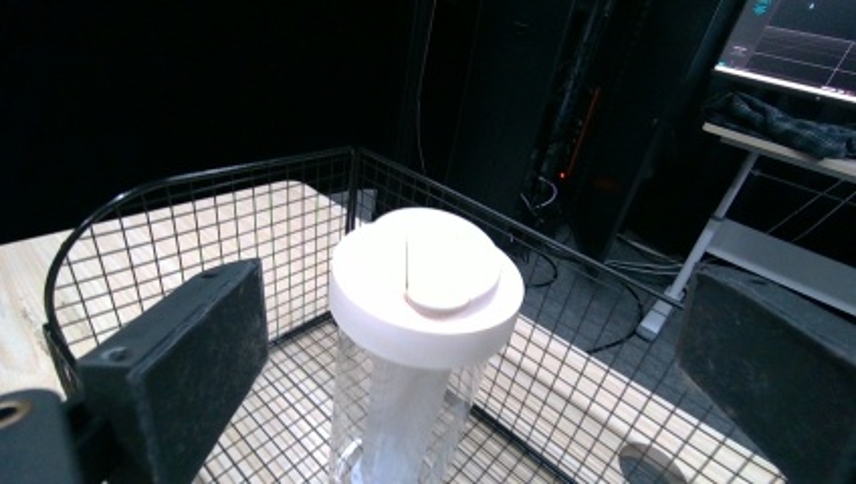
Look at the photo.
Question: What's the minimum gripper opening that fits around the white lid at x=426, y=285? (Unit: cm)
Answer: About 8.0 cm across.

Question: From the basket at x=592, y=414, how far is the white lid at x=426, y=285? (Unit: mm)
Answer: Best guess: 273 mm.

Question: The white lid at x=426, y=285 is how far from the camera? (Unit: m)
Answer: About 0.164 m.

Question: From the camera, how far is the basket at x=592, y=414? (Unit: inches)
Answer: Looks like 14.3 in.

